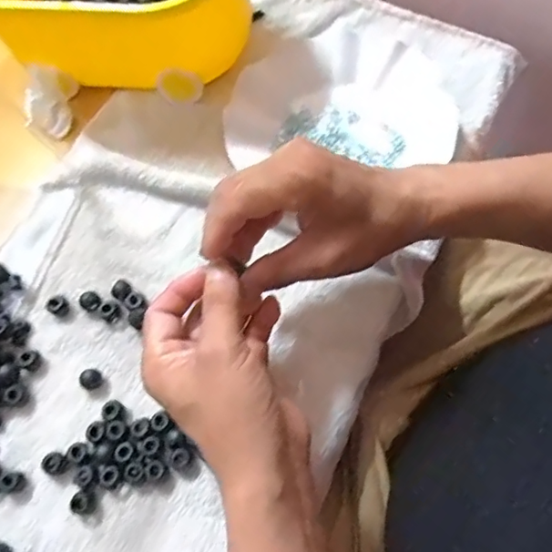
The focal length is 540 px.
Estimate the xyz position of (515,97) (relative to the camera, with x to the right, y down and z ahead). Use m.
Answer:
(0.896, -0.664, 1.968)

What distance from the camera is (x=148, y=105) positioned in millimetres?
482

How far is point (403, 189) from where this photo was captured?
31.6 cm

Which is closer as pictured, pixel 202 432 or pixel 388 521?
pixel 202 432

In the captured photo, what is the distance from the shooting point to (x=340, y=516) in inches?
15.19

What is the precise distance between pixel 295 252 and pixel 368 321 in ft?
0.354

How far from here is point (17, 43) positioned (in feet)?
1.454

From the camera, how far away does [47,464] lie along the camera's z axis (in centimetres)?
36.6

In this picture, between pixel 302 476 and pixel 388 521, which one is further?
pixel 388 521

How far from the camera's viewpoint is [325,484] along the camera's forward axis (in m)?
0.353

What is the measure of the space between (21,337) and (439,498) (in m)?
0.325

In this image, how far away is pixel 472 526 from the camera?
1.175 feet

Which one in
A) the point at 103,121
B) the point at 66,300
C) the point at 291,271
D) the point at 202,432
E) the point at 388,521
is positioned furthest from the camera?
the point at 103,121

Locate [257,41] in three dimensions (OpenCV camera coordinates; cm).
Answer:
(-1.6, -21.9, 51.4)

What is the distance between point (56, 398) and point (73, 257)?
109 mm

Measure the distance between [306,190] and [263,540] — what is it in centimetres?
18.1

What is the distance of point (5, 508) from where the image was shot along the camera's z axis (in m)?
0.366

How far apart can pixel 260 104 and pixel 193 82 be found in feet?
0.202

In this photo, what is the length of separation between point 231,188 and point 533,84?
6.474 feet

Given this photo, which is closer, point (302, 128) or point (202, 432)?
point (202, 432)

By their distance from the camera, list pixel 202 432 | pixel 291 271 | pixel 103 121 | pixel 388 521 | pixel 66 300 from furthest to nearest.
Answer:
pixel 103 121
pixel 66 300
pixel 388 521
pixel 291 271
pixel 202 432

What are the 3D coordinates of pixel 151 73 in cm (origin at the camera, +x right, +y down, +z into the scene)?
(-10.2, -16.8, 46.2)

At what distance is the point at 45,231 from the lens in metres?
0.442
